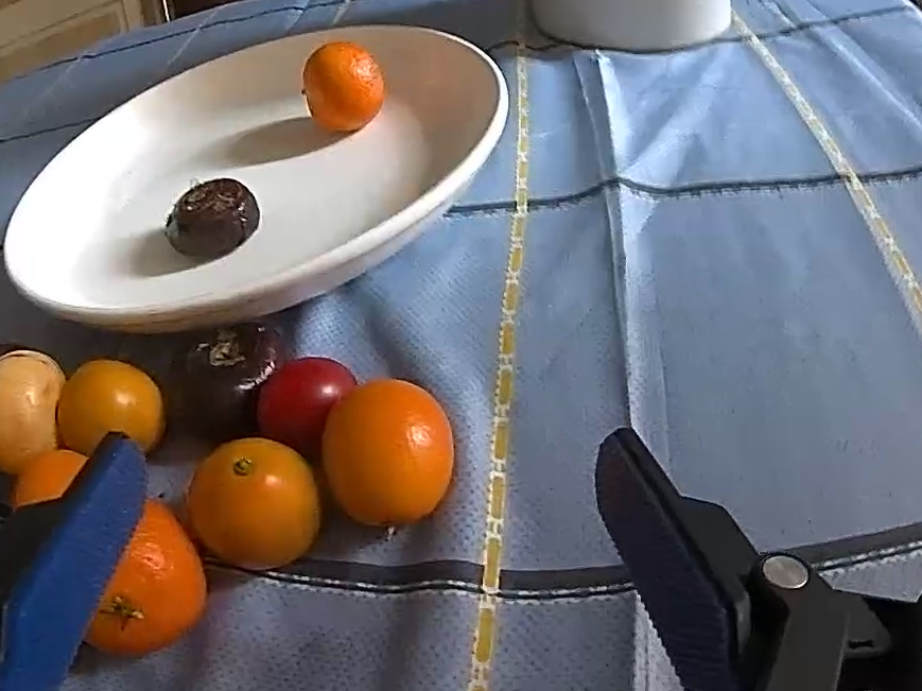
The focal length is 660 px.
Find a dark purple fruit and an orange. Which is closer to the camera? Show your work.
Dark purple fruit: at (212, 216), depth ≈ 27.1 cm
Orange: at (151, 586), depth ≈ 14.1 cm
Depths: 14.1 < 27.1
Closer: orange
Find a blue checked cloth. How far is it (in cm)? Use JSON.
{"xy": [738, 283], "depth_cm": 20.7}
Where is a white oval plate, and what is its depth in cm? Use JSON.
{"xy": [117, 199], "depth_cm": 35.0}
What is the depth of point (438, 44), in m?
0.345
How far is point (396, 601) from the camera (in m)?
0.155
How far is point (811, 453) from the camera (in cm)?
15.1
